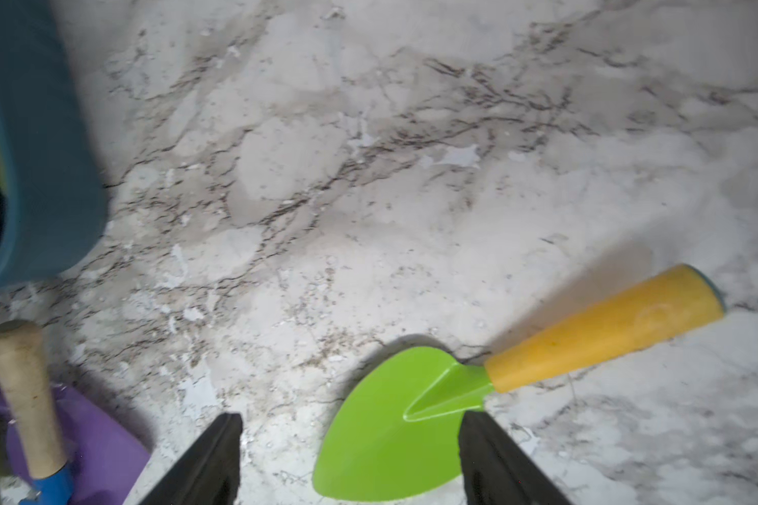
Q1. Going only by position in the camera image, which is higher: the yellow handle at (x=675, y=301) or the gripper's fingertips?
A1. The yellow handle at (x=675, y=301)

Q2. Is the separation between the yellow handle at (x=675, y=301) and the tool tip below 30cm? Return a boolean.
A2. True

